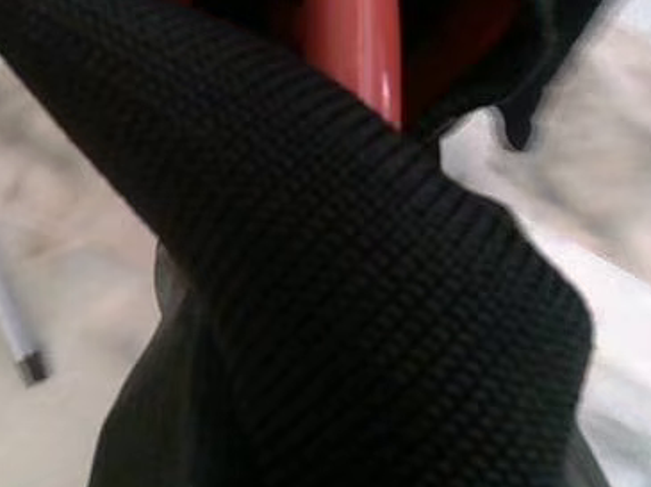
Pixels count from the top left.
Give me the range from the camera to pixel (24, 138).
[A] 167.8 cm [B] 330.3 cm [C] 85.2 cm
C

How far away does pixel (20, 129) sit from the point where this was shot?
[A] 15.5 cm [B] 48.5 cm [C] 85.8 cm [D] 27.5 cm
C

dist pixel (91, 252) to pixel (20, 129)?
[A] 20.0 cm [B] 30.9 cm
A

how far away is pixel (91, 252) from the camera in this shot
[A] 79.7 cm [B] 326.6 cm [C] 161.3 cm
A

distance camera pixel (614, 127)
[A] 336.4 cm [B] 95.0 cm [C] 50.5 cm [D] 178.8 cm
B

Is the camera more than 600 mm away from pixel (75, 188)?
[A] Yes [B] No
A

